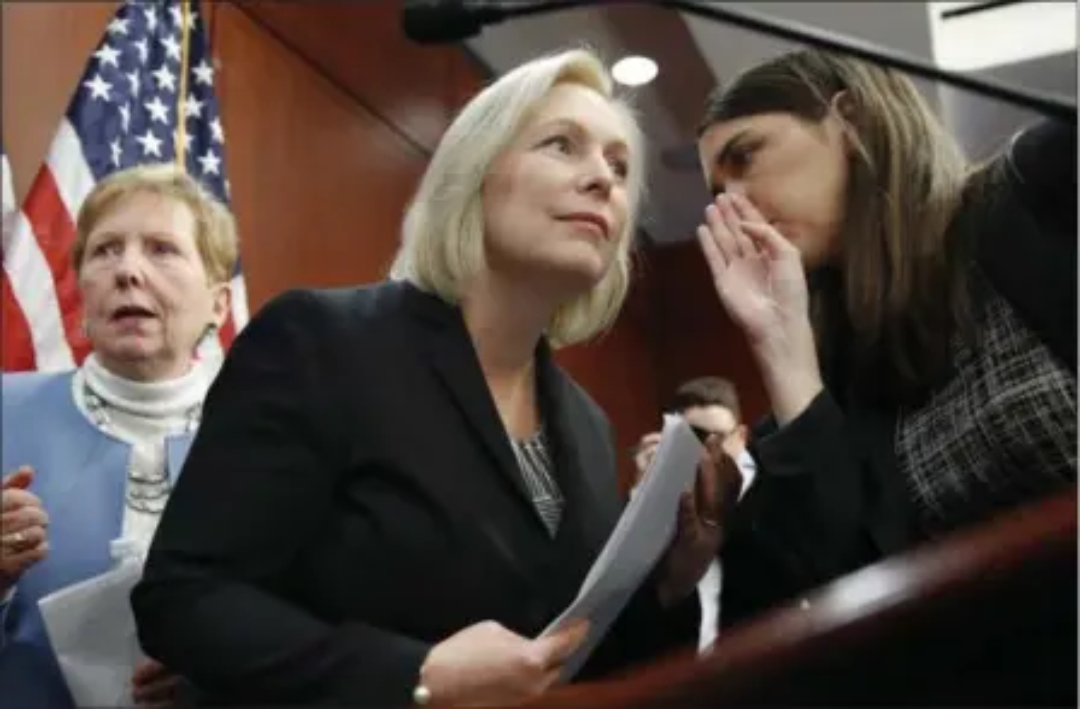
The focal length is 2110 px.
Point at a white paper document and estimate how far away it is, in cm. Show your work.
Position in the image: (635, 538)
Edges: (562, 678), (690, 430)
Apparent size = sqrt((690 - 562)**2 + (678 - 430)**2) = 279 px
Actual size ~ 25.0 cm
Depth = focal length * actual size / apparent size = 2110 * 25.0 / 279 = 189.1 cm
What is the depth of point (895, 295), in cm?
215.0
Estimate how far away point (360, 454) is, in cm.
201.6
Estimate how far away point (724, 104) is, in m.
2.34
